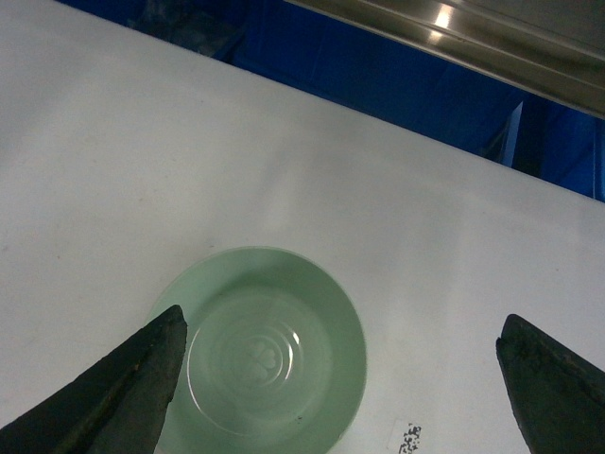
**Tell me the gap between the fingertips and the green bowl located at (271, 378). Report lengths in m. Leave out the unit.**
0.152

